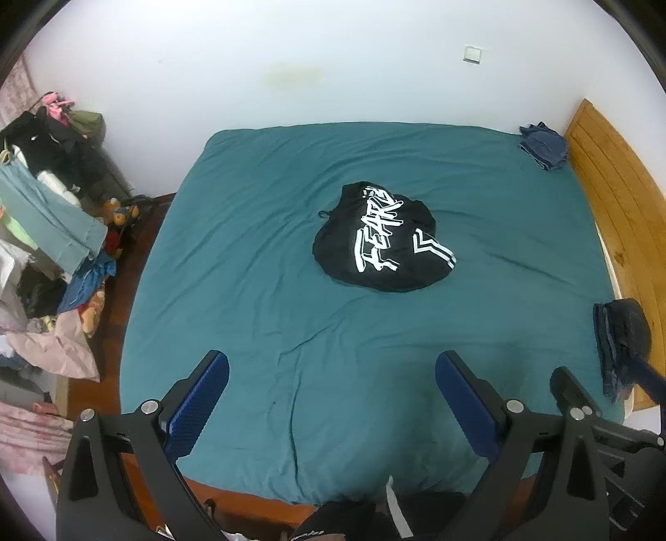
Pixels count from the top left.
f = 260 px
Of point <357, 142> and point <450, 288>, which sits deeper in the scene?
Point <357, 142>

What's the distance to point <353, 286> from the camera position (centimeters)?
About 71.1 cm

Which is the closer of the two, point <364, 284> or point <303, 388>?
Point <303, 388>

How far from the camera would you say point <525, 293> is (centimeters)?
About 64.0 cm

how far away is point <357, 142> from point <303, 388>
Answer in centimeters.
About 97.7 cm

